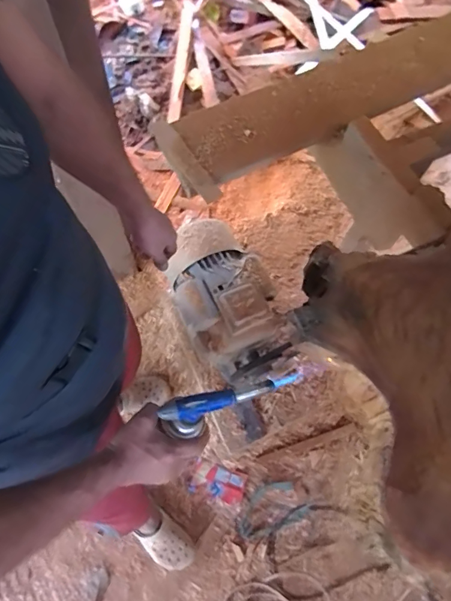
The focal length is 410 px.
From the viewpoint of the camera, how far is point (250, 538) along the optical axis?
124.0 centimetres

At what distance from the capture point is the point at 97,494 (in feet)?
1.583

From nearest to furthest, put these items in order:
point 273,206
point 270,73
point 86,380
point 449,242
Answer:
point 86,380
point 449,242
point 273,206
point 270,73

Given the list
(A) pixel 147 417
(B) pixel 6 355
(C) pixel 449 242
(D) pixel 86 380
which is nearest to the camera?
(B) pixel 6 355

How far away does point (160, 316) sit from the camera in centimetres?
149.4

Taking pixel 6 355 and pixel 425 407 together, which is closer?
pixel 6 355

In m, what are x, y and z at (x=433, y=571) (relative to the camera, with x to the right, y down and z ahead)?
(0.258, 0.337, 0.503)

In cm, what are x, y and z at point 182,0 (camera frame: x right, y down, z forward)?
(-20.7, -142.8, 192.7)

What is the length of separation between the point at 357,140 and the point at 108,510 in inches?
38.15

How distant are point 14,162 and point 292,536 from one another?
4.375ft

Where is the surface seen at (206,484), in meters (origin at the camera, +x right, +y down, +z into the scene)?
(-0.062, 0.588, 1.292)

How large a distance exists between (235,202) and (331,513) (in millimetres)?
1189

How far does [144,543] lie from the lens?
1.203 meters

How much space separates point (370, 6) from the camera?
6.597ft

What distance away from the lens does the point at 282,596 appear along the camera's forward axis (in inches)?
46.72

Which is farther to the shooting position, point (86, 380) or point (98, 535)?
point (98, 535)

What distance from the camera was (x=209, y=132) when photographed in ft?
3.295

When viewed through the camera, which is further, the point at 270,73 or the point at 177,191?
the point at 270,73

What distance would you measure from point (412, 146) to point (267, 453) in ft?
3.224

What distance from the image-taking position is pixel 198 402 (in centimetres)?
52.6

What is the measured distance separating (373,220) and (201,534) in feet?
3.475

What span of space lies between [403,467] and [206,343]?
2.239 ft

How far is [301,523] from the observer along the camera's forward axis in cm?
126.3
